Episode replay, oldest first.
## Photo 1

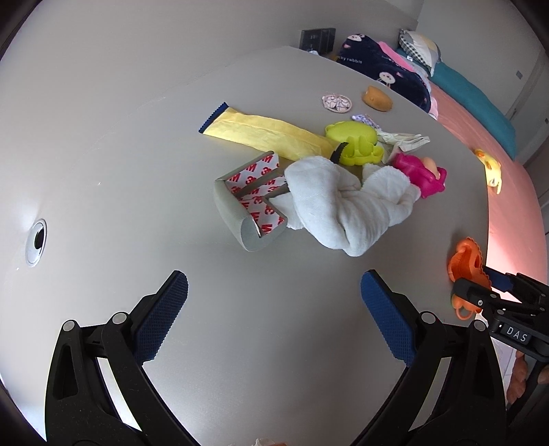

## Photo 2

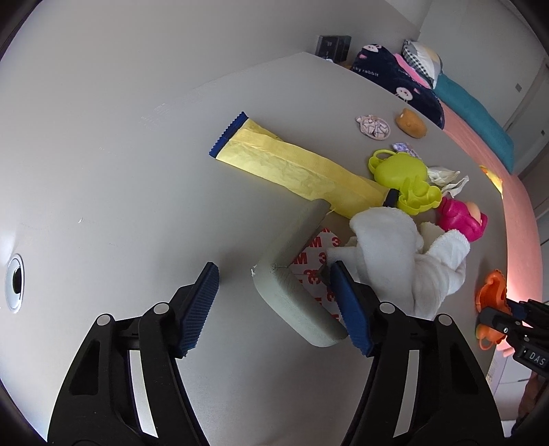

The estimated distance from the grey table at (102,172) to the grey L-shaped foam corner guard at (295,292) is 19.5 centimeters.
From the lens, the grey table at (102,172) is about 14.6 centimeters away.
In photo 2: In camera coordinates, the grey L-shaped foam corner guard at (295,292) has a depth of 8.6 centimeters.
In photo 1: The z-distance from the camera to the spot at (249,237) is 12.4 centimeters.
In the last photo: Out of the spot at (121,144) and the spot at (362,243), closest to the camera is the spot at (362,243).
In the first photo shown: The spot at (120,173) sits 18.1 centimeters from the camera.
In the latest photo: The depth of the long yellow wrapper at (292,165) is 14.5 centimeters.
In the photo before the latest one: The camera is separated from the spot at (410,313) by 6.6 centimeters.
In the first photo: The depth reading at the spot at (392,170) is 14.2 centimeters.
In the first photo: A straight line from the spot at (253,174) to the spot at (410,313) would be 13.8 centimeters long.
